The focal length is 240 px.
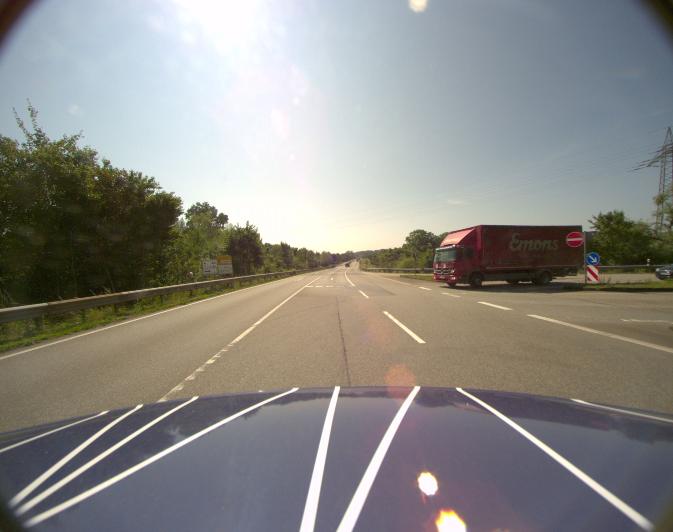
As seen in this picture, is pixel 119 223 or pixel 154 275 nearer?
pixel 119 223

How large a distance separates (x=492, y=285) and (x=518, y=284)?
4.92 feet

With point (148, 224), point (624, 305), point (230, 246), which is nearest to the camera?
point (624, 305)

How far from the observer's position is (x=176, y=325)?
670 centimetres

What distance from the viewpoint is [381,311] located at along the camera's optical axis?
7945 millimetres

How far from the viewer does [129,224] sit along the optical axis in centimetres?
1402

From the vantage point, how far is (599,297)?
9.59 meters

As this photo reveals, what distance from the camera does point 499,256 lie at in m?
13.5

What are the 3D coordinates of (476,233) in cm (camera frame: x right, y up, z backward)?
(792, 200, -1350)

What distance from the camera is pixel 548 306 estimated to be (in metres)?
8.30

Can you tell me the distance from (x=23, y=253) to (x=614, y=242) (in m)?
52.3

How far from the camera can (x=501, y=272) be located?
14406mm

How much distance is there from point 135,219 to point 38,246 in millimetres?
3912

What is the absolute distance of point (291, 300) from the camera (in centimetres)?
1108

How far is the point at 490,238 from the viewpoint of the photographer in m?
13.5

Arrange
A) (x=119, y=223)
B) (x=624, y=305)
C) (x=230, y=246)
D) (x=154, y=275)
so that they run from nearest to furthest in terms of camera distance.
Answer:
(x=624, y=305)
(x=119, y=223)
(x=154, y=275)
(x=230, y=246)

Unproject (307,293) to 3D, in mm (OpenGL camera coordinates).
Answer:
(-1736, -1431, -13542)

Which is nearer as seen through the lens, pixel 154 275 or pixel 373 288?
pixel 373 288

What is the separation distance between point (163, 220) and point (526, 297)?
1887 cm

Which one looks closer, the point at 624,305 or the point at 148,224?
the point at 624,305

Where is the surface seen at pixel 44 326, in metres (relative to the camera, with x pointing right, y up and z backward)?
(-7.10, -1.39, -5.72)

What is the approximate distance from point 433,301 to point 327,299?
187 inches

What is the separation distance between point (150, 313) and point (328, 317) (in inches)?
237
